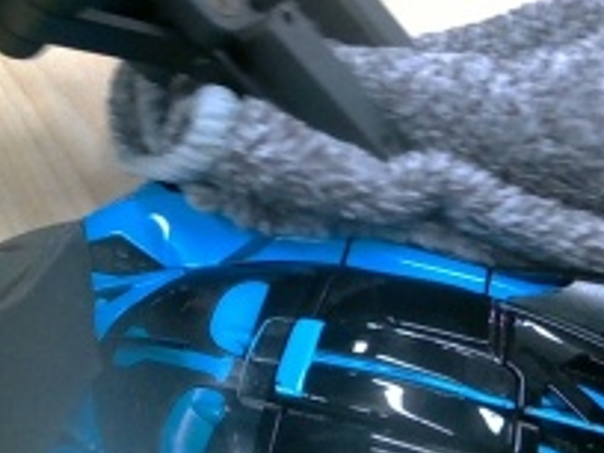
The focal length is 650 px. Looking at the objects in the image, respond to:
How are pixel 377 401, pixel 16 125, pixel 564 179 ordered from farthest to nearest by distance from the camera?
pixel 16 125 > pixel 564 179 > pixel 377 401

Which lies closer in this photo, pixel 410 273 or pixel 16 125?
pixel 410 273

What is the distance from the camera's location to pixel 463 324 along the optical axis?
0.300 ft

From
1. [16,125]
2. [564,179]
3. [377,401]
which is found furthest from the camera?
[16,125]

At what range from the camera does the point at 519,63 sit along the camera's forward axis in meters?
0.108

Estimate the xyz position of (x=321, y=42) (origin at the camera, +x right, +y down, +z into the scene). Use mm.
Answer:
(3, -30, 105)

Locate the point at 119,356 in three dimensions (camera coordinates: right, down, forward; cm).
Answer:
(-2.7, 2.0, 9.9)

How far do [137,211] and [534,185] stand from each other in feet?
0.227

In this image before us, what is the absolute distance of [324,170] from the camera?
0.106m

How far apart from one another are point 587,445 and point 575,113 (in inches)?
1.98

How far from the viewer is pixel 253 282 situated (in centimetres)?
10.6

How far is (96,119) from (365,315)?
4.10 inches

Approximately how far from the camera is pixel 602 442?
0.262 feet

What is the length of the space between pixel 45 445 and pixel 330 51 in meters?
0.071

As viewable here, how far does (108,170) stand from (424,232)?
8.2 cm

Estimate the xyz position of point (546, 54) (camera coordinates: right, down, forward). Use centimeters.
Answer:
(4.2, -3.0, 10.9)

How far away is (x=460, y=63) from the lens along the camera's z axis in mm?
109

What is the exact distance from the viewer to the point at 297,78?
0.340ft

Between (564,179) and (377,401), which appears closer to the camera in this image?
(377,401)

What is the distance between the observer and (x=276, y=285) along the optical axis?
0.105 metres

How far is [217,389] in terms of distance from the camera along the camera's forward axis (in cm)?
9.3

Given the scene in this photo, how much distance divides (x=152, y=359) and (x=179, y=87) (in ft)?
0.147

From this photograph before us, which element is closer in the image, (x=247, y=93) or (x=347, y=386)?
(x=347, y=386)
